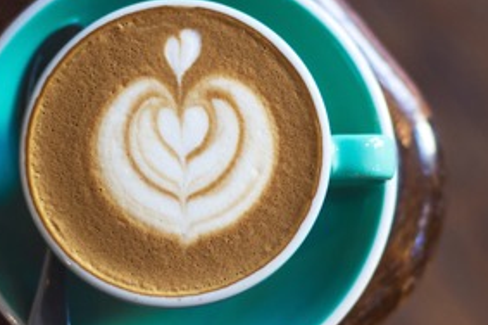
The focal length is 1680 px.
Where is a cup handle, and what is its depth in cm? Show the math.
Position in the image: (362, 158)
Edge pixels: (331, 161), (395, 156)
Size in the image = sqrt((395 - 331)^2 + (161 - 156)^2) = 64 px
Physical size: about 2.0 cm
Depth = focal length * physical size / size in the image = 1680 * 2.0 / 64 = 52.5 cm
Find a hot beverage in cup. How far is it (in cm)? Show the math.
Position in the image: (175, 152)
Edge pixels: (33, 208), (319, 97)
Size in the image = sqrt((319 - 33)^2 + (208 - 97)^2) = 307 px
Physical size: about 9.5 cm
Depth = focal length * physical size / size in the image = 1680 * 9.5 / 307 = 52.0 cm
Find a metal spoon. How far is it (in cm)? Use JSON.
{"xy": [52, 270], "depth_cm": 53.5}
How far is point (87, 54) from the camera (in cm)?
52.1
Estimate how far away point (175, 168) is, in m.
0.520
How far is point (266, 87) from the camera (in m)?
0.522
